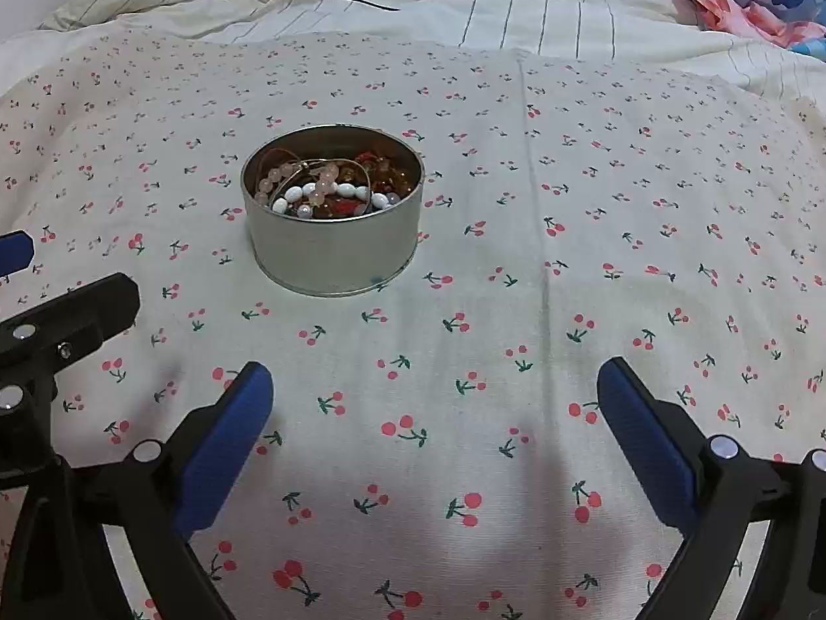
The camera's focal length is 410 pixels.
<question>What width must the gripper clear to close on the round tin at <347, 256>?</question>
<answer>9 cm.</answer>
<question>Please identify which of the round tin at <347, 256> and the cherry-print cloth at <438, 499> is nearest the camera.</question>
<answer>The cherry-print cloth.</answer>
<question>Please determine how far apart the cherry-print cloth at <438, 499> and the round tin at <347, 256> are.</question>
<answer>11 cm.</answer>
